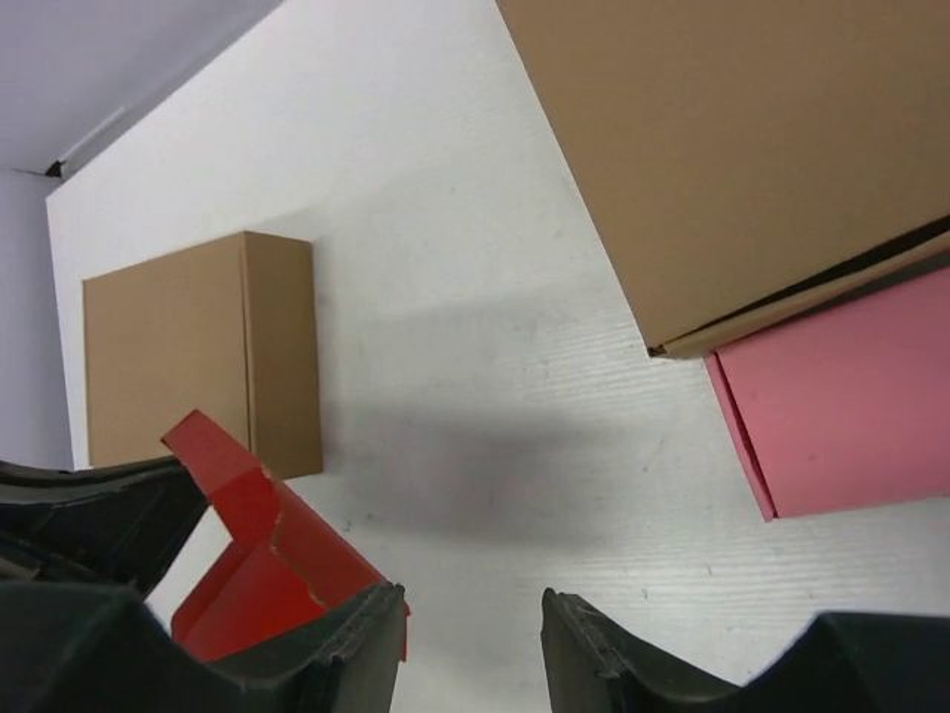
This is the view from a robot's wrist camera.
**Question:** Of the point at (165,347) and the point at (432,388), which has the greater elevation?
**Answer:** point at (165,347)

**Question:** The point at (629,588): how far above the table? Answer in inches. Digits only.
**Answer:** 0

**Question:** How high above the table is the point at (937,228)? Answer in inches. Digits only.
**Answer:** 2

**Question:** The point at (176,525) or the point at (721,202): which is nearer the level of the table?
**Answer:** point at (721,202)

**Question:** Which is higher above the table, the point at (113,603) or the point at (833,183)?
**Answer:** point at (113,603)

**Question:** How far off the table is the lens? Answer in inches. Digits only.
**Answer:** 12

